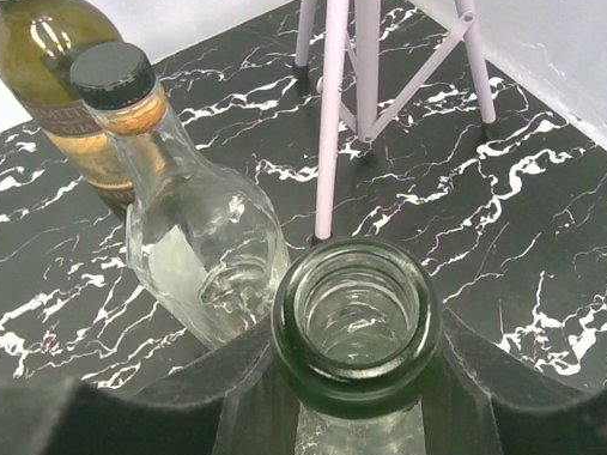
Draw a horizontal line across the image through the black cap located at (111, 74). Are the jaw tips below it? yes
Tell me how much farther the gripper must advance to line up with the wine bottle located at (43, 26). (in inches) 7
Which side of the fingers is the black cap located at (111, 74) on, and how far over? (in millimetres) 92 to the left
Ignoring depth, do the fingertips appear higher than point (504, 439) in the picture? yes
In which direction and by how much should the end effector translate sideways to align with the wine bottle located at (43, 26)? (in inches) 7 to the left
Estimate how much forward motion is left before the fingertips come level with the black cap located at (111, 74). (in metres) 0.07
